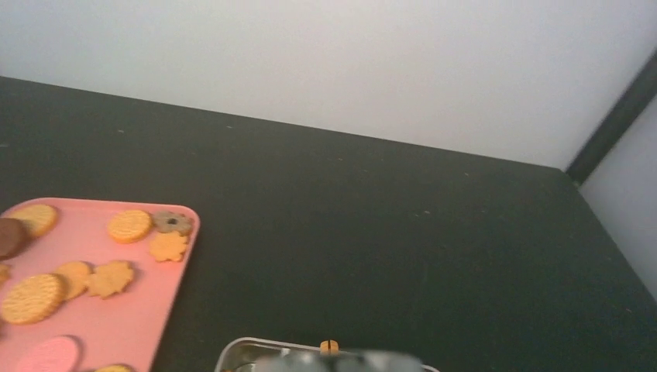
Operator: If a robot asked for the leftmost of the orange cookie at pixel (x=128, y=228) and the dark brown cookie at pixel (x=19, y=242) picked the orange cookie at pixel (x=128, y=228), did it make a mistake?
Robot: yes
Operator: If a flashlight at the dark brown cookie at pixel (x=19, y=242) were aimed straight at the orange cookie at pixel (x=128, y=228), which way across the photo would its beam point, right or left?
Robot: right
